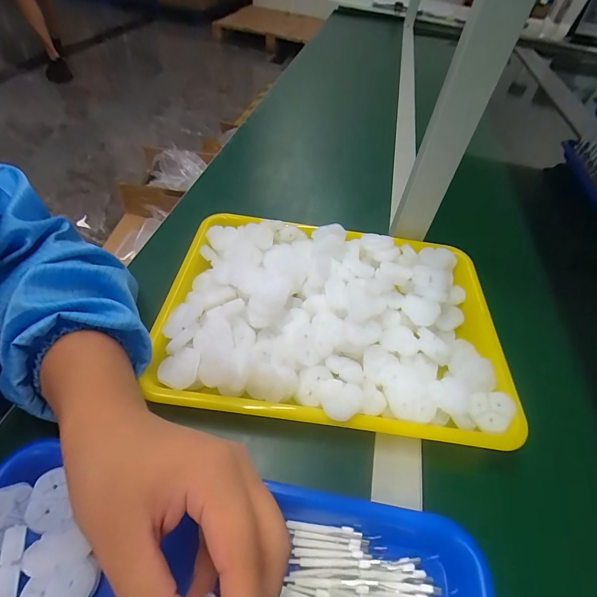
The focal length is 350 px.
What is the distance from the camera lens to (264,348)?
31.8cm

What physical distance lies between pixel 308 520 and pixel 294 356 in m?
0.125

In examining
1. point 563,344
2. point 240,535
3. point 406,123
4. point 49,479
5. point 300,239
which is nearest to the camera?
point 240,535

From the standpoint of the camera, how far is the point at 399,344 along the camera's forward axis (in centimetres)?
33.2

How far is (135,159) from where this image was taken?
142.3 cm

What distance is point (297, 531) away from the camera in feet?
0.798

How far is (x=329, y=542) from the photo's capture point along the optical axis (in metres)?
0.239

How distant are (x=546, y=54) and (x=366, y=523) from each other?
2635 mm

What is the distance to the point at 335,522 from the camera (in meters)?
0.242

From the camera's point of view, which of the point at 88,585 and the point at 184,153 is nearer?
the point at 88,585

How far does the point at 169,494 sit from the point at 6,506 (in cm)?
14.6

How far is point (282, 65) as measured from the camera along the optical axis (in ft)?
6.879

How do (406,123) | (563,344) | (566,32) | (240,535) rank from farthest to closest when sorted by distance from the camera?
(566,32), (563,344), (406,123), (240,535)

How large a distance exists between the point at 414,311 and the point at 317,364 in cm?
13.3

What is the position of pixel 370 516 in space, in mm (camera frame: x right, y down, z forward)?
(50, 150, 240)

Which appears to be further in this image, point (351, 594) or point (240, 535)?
point (351, 594)

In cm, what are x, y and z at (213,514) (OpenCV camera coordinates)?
(-3.8, 9.8, 15.7)

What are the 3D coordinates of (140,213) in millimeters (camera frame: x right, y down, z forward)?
(-395, -213, 870)

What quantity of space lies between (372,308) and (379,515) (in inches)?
6.96

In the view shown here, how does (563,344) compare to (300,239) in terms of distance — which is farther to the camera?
(563,344)

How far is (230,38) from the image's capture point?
2.247 metres

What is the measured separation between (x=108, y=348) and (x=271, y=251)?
0.201 metres

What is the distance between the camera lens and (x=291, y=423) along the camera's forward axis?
0.917 feet
